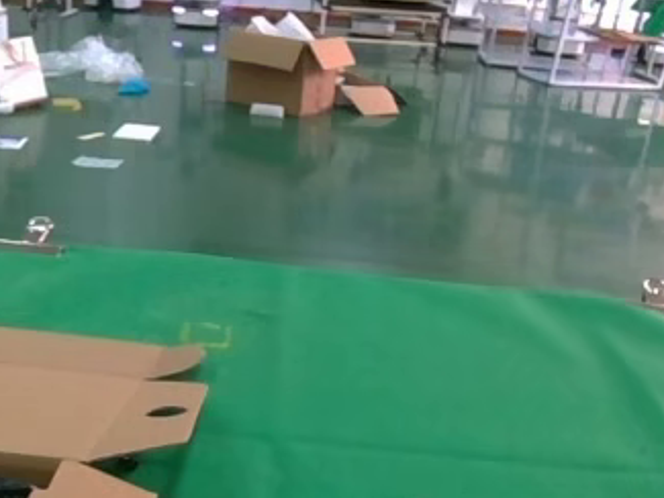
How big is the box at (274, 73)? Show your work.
Real size: about 56.8 cm
Edge pixels: (227, 69), (335, 79)
Size in the image = sqrt((335 - 227)^2 + (79 - 69)^2) = 108 px
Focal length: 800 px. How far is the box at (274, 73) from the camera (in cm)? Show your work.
Distance from the camera = focal length * real size / size in the image = 800 * 56.8 / 108 = 420.7 cm
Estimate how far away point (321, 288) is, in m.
0.722
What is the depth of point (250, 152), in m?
3.654
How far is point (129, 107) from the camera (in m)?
4.138
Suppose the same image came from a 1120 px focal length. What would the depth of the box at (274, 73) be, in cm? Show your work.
Distance from the camera = focal length * real size / size in the image = 1120 * 56.8 / 108 = 589.0 cm
